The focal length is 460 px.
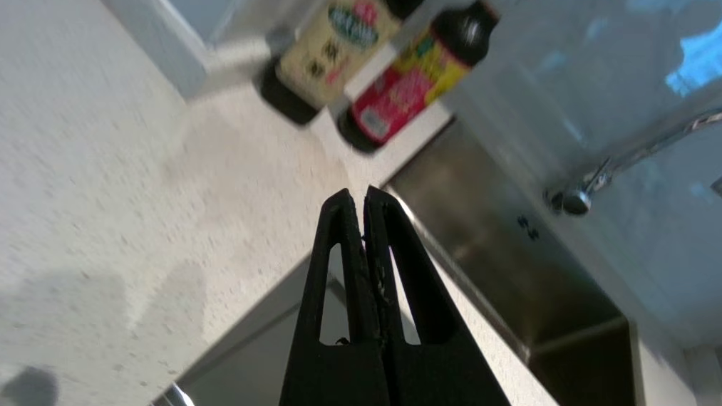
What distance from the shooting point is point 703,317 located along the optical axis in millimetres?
921

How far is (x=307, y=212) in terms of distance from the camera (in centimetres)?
40.2

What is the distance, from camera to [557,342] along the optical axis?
91.4 cm

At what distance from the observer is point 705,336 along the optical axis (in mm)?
919

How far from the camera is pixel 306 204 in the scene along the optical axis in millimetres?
405
